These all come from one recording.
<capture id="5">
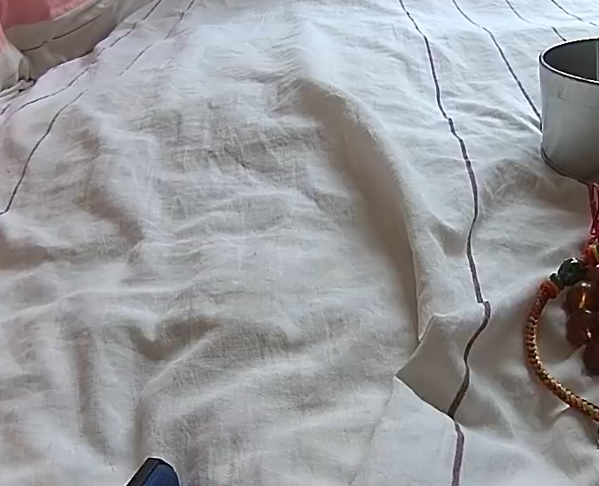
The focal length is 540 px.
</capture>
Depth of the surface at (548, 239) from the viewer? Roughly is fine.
0.18m
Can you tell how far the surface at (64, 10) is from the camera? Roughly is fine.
0.50m
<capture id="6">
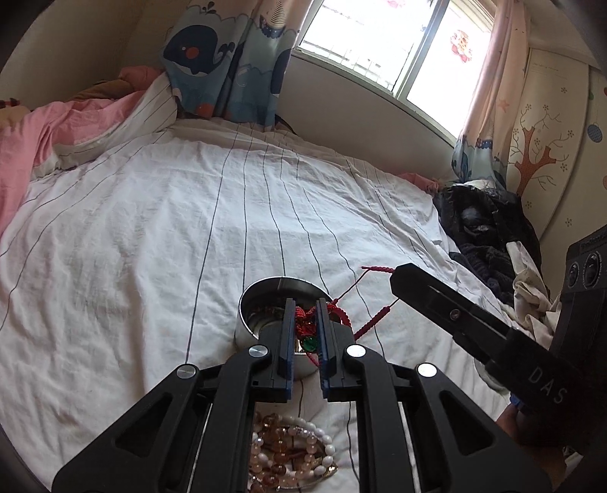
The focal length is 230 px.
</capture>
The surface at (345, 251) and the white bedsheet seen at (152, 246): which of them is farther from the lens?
The surface at (345, 251)
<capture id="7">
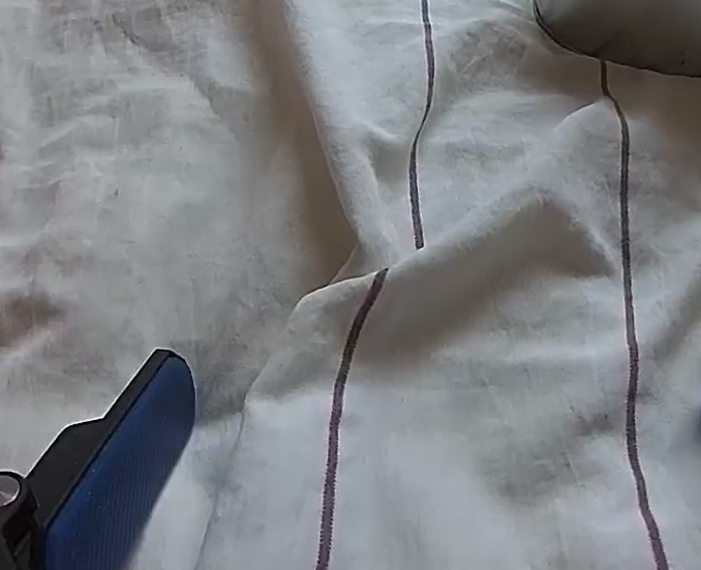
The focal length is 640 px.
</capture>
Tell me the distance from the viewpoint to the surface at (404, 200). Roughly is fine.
0.14m
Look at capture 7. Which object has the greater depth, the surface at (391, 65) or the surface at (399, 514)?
The surface at (391, 65)
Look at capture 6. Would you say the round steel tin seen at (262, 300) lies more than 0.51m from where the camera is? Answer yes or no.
No
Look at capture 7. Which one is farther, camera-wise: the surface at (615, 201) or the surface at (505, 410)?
The surface at (615, 201)
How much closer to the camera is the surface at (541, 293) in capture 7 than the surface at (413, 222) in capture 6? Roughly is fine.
0.57m
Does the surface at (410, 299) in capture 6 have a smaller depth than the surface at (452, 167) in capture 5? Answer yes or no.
Yes
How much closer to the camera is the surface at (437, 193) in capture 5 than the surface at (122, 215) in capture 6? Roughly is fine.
0.06m
